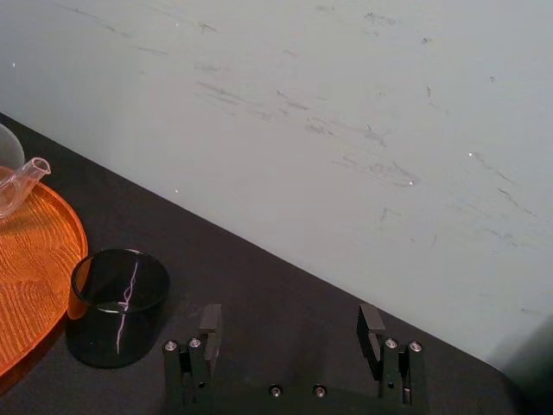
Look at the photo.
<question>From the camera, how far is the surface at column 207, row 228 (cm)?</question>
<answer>Looking through the camera, the surface at column 207, row 228 is about 44 cm away.</answer>
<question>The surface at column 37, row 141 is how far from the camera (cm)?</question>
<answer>Judging by eye, the surface at column 37, row 141 is 48 cm from the camera.</answer>
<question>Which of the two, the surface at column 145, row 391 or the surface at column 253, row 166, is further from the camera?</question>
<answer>In this photo, of the surface at column 145, row 391 and the surface at column 253, row 166, the more distant one is the surface at column 253, row 166.</answer>
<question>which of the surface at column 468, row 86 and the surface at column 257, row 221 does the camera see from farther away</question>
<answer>Checking the surface at column 468, row 86 against the surface at column 257, row 221, the farther from the camera turns out to be the surface at column 257, row 221.</answer>
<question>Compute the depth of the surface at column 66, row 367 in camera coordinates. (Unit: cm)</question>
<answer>Measured from the camera, the surface at column 66, row 367 is 23 cm away.</answer>
